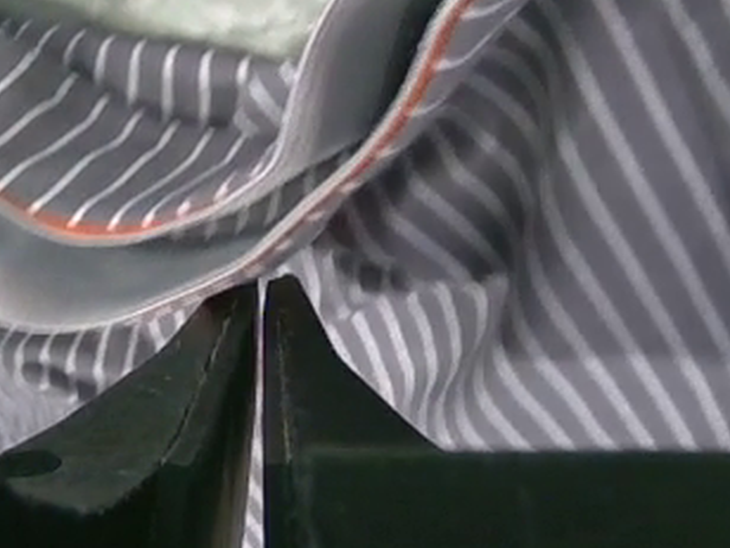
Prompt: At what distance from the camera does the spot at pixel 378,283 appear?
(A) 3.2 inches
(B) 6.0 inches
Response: B

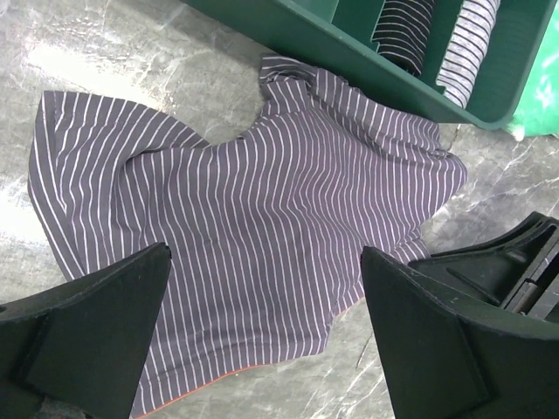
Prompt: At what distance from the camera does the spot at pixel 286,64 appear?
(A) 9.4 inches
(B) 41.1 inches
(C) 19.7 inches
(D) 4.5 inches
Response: A

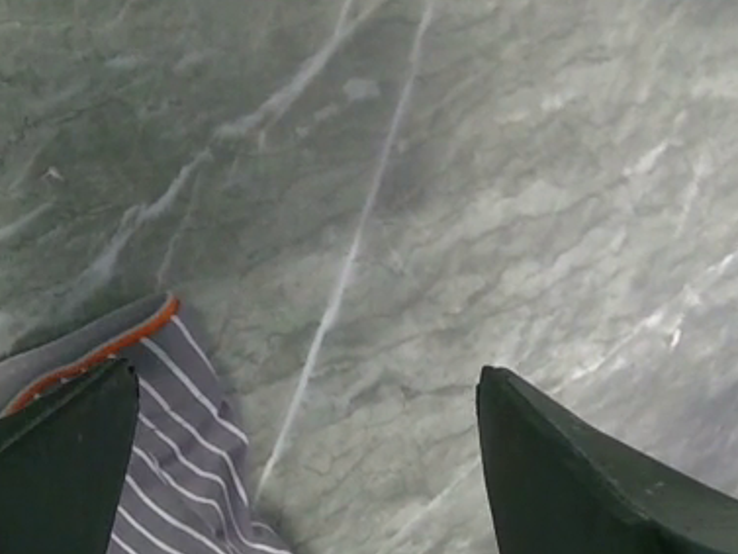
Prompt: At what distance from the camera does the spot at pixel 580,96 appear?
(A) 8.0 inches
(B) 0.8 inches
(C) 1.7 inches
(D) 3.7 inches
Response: A

